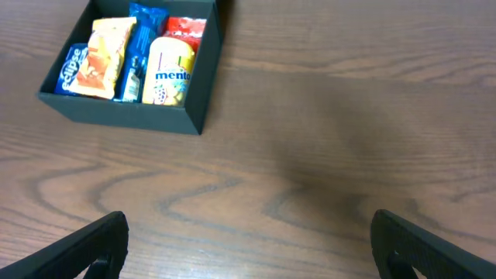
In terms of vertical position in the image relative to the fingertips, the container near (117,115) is further up.
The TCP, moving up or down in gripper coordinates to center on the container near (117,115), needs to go 3.9 cm down.
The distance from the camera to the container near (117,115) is 33.1 cm.
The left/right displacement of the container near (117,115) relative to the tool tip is 17.1 cm left.
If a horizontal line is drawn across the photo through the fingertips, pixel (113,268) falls below it.
